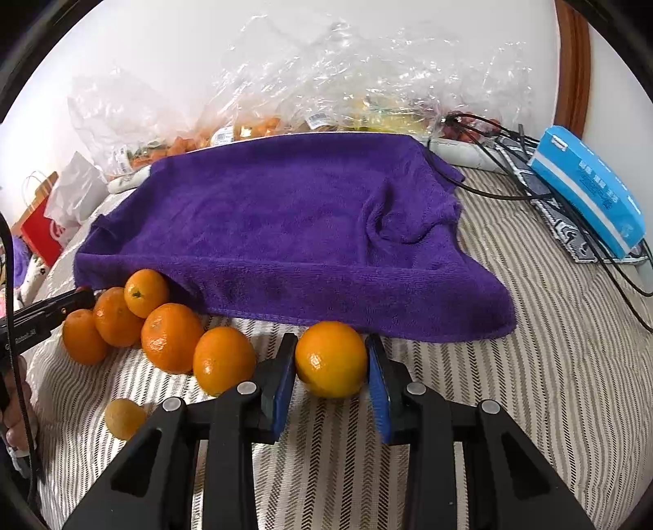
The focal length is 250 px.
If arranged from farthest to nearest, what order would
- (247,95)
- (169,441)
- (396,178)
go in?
1. (247,95)
2. (396,178)
3. (169,441)

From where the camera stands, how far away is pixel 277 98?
1.017 ft

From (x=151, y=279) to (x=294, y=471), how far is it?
0.132m

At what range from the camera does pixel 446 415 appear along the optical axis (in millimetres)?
61

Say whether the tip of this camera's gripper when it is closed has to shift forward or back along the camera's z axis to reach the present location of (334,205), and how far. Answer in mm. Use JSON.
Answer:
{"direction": "forward", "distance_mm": 73}

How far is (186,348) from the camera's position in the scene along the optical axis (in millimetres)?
110

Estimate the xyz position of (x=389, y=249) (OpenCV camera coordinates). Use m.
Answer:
(0.038, -0.018, 0.159)

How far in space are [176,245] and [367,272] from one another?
0.583ft

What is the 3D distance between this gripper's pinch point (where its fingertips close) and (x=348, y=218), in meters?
0.103

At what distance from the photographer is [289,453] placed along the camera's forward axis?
94 mm

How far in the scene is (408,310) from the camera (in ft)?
0.381

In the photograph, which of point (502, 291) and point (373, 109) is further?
point (373, 109)

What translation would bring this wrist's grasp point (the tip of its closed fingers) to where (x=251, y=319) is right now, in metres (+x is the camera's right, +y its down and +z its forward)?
(-0.049, -0.011, 0.016)

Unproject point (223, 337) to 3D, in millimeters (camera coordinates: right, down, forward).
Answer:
(-51, 28, 108)

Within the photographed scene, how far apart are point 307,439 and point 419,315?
0.080 meters

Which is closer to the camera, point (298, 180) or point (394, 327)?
point (394, 327)

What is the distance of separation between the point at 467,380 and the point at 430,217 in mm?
92

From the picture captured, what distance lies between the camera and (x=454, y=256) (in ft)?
0.370

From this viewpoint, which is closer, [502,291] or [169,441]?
[169,441]

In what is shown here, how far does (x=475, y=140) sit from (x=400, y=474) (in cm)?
30.2

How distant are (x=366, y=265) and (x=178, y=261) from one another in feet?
0.377

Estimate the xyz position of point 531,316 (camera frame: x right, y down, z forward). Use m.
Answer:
(0.131, 0.025, 0.124)

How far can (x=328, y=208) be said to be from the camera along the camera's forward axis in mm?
201

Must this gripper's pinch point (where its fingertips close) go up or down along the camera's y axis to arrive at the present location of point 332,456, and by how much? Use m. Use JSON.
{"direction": "down", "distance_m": 0.044}

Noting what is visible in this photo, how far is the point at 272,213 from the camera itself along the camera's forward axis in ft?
0.679

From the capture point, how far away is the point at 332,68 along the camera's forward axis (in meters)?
0.269

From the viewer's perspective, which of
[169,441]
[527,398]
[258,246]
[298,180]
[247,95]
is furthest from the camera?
[247,95]
